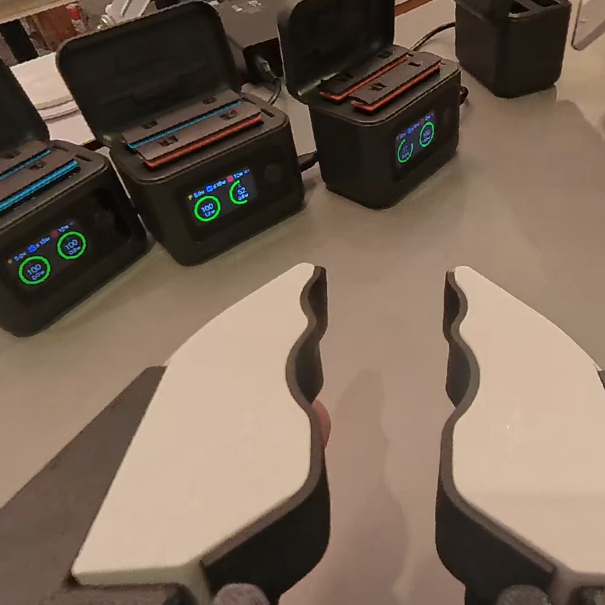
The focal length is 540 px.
Query: Quick one: pixel <311, 21> or pixel <170, 381>, which is farther out from the camera? Reply in plain English.
Result: Depth comparison of pixel <170, 381> and pixel <311, 21>: the farther is pixel <311, 21>.
Query: How far from pixel <170, 381> is pixel <475, 215>? Reply in plain English.
Result: The straight-line distance between pixel <475, 215> and pixel <170, 381> is 20.8 cm.
Query: Tell me the distance between pixel <245, 280> and pixel <311, 15>. Reply in plain English.
Result: Taking depth into account, pixel <245, 280> and pixel <311, 15> are 12.3 cm apart.
Query: What's the depth of pixel <475, 215> in this frame? Reply in plain English.
Result: In camera coordinates, pixel <475, 215> has a depth of 26.1 cm.
